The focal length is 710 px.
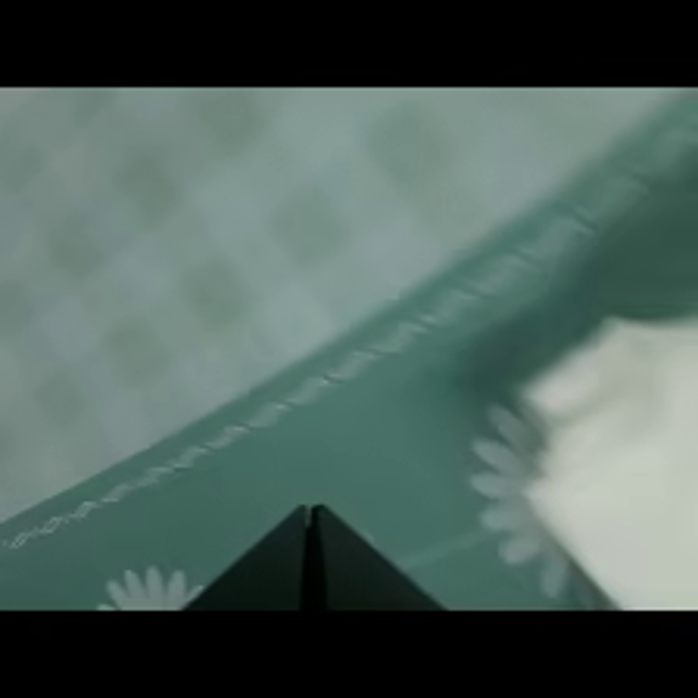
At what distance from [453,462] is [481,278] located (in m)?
0.11

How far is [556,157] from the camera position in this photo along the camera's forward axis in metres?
0.40

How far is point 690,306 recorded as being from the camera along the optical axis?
383 mm

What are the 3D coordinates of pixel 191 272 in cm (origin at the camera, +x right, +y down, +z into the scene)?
(-7.6, -7.9, 48.8)

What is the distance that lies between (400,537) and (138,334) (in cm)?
23.0

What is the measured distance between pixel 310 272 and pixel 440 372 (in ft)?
0.34

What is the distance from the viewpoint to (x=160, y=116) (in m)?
0.47

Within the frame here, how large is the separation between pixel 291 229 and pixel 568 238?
16.8 centimetres

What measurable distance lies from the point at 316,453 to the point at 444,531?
9.6 cm

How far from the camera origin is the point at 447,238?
1.394 feet

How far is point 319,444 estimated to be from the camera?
472mm

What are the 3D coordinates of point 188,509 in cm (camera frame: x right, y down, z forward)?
(-8.2, 8.8, 51.4)

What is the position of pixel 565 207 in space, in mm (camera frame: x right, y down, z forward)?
(146, -101, 399)

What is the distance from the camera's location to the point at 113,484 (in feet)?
1.75

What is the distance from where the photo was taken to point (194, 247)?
0.48 m

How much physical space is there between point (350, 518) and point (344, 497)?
15mm

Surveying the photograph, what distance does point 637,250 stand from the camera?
388mm

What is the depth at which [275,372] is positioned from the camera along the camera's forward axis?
47.7 cm
